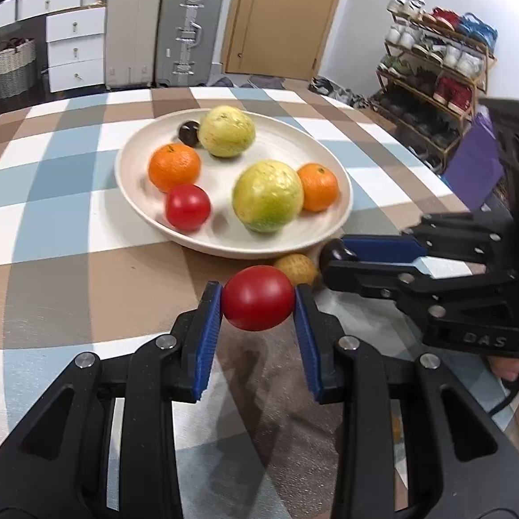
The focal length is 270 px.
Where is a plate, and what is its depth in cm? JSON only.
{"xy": [131, 162], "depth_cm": 20.6}
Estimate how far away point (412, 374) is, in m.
0.065
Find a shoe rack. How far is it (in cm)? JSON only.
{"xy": [434, 74], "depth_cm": 124.3}
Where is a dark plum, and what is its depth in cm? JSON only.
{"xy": [189, 132], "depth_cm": 25.3}
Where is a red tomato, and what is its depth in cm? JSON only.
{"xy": [259, 303], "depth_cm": 10.6}
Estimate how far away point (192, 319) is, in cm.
9.4
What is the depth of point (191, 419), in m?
0.105
